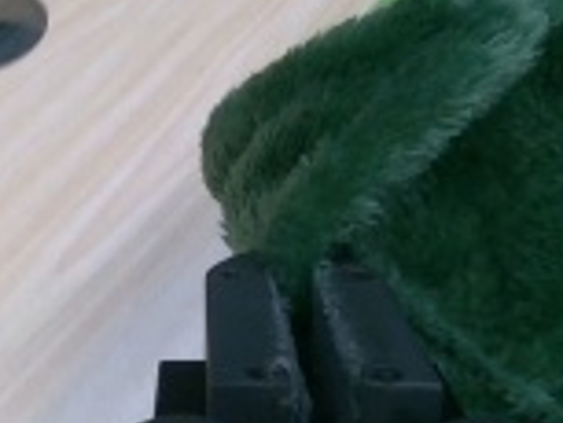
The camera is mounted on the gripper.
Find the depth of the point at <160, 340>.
20.6 cm
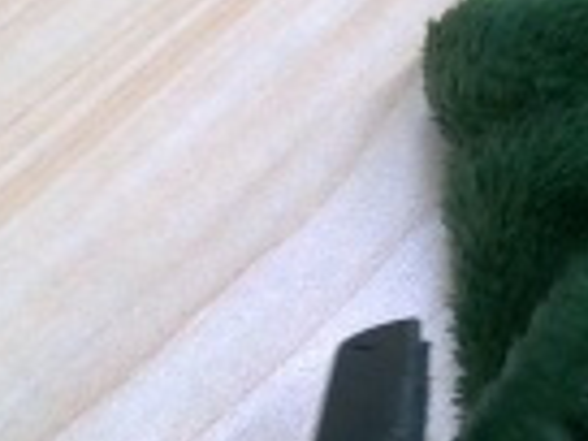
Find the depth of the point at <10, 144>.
15.9 cm
